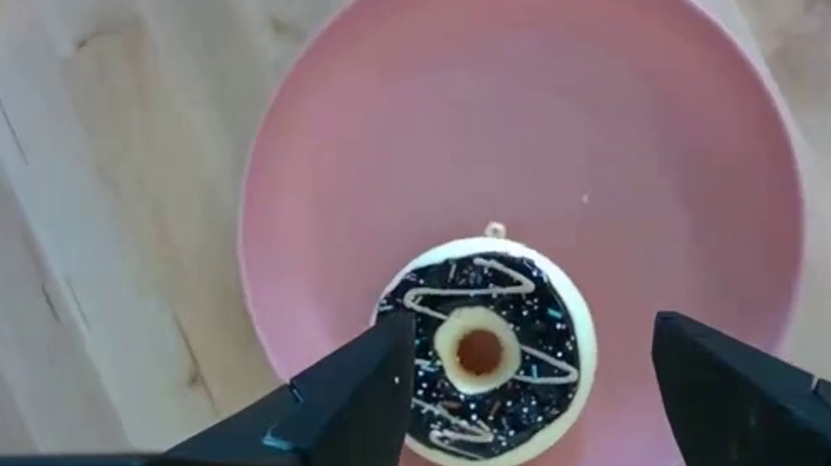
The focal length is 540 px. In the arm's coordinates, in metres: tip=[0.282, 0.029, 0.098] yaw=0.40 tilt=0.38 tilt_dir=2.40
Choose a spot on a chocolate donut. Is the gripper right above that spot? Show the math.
Chocolate donut: pixel (484, 353)
Going straight down, the gripper lands at: (561, 303)
Offset right in the image ~ -0.028 m
Offset up in the image ~ -0.020 m
Image right, in the arm's axes = (cos(yaw), sin(yaw)) = (cos(0.40), sin(0.40)) = (0.921, 0.389)
Image up, in the arm's axes = (-sin(yaw), cos(yaw)) = (-0.389, 0.921)
Move = offset right * image right + offset up * image up = -0.028 * (0.921, 0.389) + (-0.020) * (-0.389, 0.921) = (-0.018, -0.029) m
Goal = tip + move = (0.282, 0.029) + (-0.018, -0.029) = (0.264, 0.000) m
Length of the move = sqrt((-0.018)**2 + (-0.029)**2) = 0.034 m
Lined up (within 0.02 m)? 0.034 >= 0.02, so no
